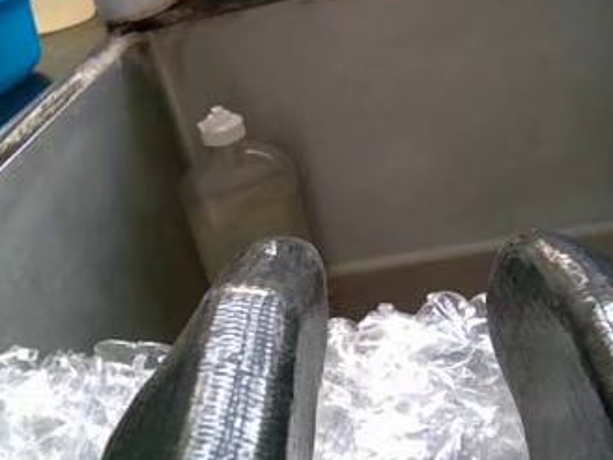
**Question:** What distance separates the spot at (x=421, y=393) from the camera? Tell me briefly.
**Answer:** Close to 109 mm.

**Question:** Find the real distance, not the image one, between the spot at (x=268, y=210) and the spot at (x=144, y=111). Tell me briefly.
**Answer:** Around 105 mm.

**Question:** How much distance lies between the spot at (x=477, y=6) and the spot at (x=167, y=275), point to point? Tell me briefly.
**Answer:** Around 270 mm.

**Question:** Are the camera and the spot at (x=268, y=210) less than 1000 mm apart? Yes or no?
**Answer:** yes

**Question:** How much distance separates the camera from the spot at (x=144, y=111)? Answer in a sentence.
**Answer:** The camera is 495 mm from the spot at (x=144, y=111).

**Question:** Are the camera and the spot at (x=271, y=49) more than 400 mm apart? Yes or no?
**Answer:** yes

